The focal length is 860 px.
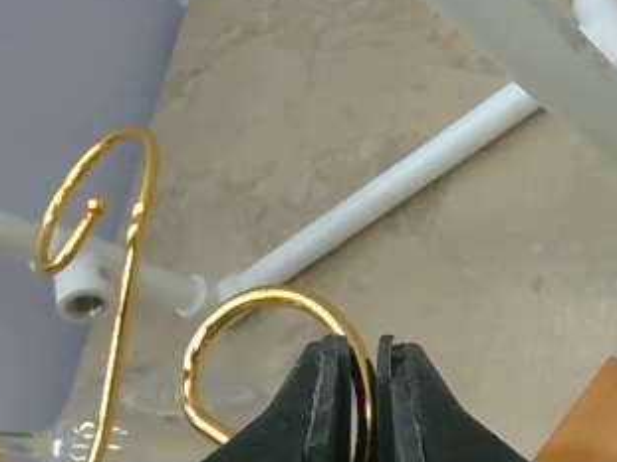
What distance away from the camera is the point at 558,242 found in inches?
20.52

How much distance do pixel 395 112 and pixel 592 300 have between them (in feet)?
0.76

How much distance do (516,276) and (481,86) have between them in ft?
0.50

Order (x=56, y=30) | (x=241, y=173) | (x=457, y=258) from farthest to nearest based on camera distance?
(x=56, y=30) > (x=241, y=173) > (x=457, y=258)

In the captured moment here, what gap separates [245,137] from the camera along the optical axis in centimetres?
77.7

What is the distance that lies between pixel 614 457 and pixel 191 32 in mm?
635

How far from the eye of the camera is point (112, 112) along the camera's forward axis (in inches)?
35.00

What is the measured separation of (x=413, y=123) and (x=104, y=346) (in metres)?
0.37

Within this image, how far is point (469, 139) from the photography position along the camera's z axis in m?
0.57

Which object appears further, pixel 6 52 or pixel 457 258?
pixel 6 52

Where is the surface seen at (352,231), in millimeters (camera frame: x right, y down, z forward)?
(32, 0, 619)

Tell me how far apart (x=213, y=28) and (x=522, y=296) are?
488 millimetres

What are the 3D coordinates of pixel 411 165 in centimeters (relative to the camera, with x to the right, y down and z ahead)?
(7.2, -4.5, 58.7)

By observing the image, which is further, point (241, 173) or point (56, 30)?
point (56, 30)

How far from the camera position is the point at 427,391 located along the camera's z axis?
11.2 cm

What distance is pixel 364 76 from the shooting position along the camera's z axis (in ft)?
2.29

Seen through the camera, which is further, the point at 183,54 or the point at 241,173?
the point at 183,54

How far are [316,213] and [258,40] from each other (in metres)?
0.22

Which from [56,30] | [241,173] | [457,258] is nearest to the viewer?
[457,258]

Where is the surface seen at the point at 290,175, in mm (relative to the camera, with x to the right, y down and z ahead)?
(-13, -46, 716)

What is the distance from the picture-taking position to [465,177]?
58.8 cm

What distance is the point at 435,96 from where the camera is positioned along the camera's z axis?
635 mm

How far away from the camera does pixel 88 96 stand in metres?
0.87
